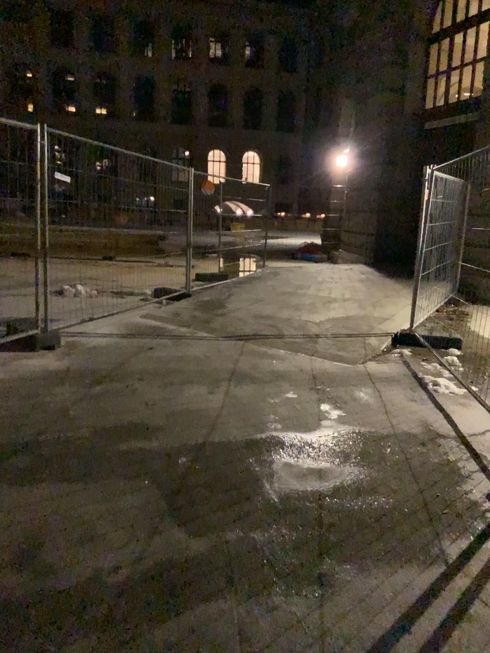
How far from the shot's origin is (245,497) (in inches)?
103

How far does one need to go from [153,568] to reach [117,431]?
132 centimetres

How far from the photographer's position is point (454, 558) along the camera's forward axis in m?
2.24

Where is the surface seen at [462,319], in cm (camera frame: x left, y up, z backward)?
(-197, 0, -492)

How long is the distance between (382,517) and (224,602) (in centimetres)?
94

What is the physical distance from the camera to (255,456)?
306 cm

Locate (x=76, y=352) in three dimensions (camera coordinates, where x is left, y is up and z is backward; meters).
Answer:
(1.50, -0.29, -4.86)

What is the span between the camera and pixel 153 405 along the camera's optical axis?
12.2 ft

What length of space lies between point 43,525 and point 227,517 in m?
0.78

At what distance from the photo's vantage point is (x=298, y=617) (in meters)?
1.86

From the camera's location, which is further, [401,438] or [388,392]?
[388,392]

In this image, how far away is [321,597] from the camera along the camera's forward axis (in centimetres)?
197

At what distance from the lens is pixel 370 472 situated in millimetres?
2971

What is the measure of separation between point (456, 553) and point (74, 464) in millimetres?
1883

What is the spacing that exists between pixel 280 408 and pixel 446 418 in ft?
3.89

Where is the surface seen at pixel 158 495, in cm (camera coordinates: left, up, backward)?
(41, -84, -259)

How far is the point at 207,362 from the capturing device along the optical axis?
4.82m

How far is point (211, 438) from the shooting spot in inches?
128

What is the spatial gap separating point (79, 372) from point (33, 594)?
2557mm
